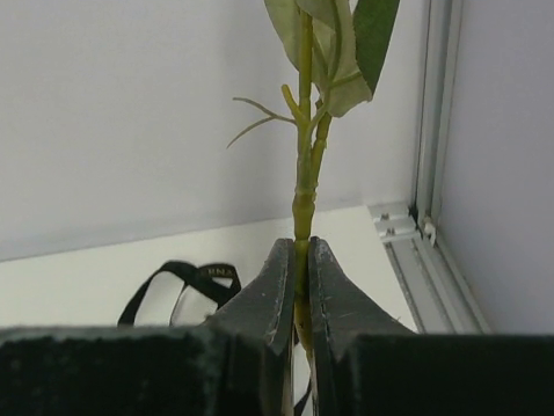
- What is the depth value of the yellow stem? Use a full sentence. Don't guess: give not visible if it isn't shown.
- As far as I can tell, the yellow stem is 137mm from the camera.
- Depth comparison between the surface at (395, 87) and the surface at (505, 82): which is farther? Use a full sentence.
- Of the surface at (395, 87) and the surface at (505, 82), the one farther from the camera is the surface at (395, 87).
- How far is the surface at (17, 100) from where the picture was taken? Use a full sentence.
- As far as I can tell, the surface at (17, 100) is 485mm from the camera.
